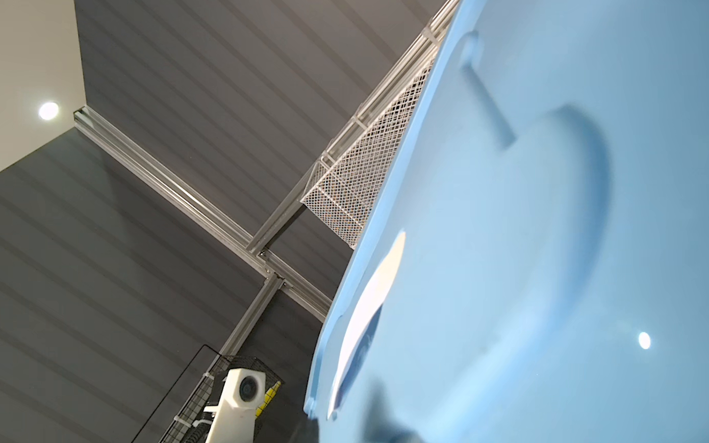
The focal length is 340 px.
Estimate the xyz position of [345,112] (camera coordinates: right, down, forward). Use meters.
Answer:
(-0.014, -0.148, 0.509)

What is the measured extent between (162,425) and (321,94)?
0.653 m

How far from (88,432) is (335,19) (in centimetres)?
76.5

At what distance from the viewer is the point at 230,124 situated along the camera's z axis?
62.5 centimetres

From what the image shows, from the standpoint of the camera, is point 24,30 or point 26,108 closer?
point 24,30

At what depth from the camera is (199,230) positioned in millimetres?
837

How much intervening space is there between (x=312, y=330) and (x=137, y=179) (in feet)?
1.793

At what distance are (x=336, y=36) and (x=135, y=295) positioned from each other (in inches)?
25.03

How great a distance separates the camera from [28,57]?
587mm

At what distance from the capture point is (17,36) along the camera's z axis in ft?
1.797

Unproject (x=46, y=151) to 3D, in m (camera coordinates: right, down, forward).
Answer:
(-0.652, -0.138, 0.735)

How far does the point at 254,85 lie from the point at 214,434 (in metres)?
0.451

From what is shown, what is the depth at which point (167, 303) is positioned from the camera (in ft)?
2.440

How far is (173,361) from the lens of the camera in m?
0.710

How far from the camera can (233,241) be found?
84.6 centimetres

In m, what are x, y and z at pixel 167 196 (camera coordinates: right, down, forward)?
(-0.440, -0.054, 0.812)

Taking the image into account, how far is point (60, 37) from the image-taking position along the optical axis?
61.5 cm

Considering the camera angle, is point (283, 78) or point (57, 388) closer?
point (283, 78)

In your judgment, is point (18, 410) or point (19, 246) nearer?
point (18, 410)

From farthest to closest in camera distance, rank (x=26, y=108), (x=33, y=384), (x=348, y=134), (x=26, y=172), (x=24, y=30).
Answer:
(x=26, y=172) → (x=26, y=108) → (x=33, y=384) → (x=24, y=30) → (x=348, y=134)

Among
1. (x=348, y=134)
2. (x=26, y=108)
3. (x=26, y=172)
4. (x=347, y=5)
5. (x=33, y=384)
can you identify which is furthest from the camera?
(x=26, y=172)

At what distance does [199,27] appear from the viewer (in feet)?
1.692

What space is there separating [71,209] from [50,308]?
194mm
